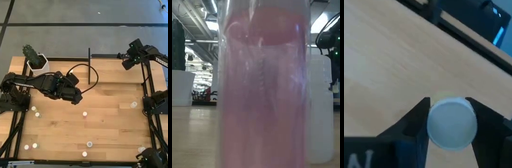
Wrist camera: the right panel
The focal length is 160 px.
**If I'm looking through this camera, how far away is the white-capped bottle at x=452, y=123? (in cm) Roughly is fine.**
8 centimeters from the camera.

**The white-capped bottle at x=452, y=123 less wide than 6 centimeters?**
yes

